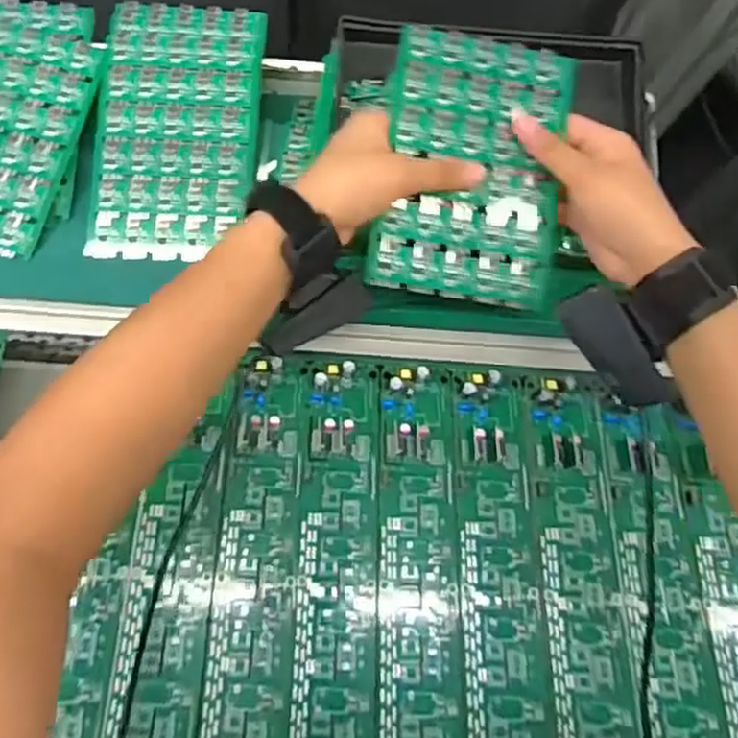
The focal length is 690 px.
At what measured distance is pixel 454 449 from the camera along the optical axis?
477 mm

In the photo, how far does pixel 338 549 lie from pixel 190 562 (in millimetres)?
87

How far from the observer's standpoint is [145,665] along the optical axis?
1.403 feet

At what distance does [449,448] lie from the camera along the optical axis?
477 mm

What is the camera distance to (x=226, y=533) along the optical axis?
0.448 metres

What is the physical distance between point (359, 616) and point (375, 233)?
0.723ft

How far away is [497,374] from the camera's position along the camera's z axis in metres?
0.477

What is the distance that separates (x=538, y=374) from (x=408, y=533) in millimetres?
135

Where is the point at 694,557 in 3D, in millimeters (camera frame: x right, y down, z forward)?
(198, 104, 480)

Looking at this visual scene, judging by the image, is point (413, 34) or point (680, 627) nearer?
point (413, 34)

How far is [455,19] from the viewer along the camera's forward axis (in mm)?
592

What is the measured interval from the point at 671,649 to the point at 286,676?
0.732ft

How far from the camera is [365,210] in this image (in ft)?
1.275

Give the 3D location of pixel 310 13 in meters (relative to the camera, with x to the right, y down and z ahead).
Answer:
(-0.051, -0.312, 0.550)

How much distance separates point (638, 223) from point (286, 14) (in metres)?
0.334

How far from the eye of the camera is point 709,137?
86.1 centimetres

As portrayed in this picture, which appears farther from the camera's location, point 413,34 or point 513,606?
point 513,606

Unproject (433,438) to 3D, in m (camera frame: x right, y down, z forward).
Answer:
(0.040, 0.037, 0.478)

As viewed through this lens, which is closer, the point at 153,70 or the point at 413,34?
the point at 413,34

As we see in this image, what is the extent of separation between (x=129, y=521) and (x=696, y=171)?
0.811 m

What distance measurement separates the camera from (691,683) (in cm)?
46.3
